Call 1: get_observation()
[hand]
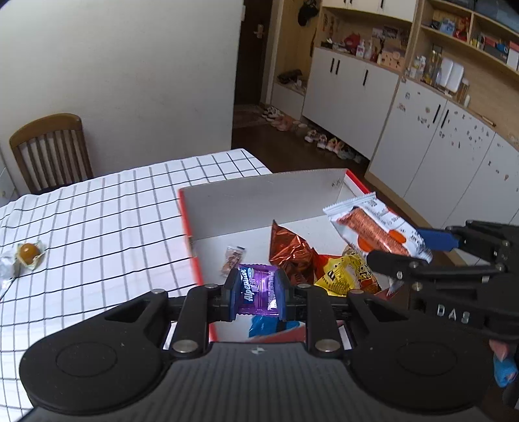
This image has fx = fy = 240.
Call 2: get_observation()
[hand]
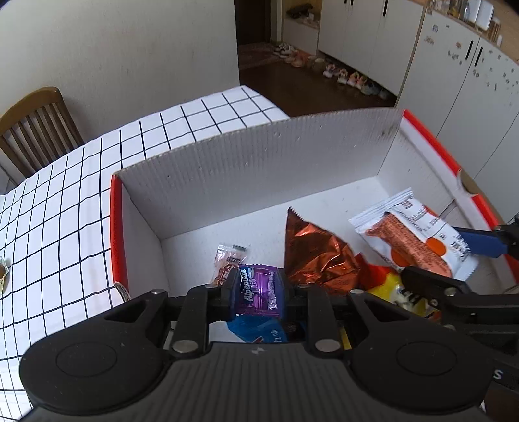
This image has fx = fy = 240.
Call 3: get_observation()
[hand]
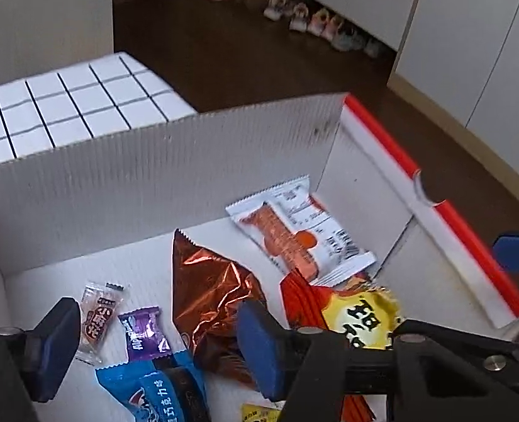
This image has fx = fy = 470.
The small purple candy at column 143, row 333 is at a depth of two hundred ninety-five millimetres.
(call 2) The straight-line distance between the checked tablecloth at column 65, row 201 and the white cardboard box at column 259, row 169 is two hundred ninety-four millimetres.
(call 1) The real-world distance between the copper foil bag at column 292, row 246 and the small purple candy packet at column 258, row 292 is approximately one hundred ninety-seven millimetres.
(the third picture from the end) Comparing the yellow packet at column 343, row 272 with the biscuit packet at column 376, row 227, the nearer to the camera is the biscuit packet.
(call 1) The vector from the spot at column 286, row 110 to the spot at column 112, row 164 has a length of two thousand one hundred fifty-four millimetres.
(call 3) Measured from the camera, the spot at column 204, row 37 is two thousand seventy-three millimetres away.
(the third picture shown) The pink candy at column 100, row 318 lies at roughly two hundred ninety millimetres from the camera.
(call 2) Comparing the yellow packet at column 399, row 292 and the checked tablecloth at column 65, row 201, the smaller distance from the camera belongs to the yellow packet.
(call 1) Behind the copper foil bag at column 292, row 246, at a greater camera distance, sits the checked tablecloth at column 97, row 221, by sixty-two millimetres.
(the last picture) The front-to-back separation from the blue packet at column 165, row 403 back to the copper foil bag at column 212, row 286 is forty-one millimetres.
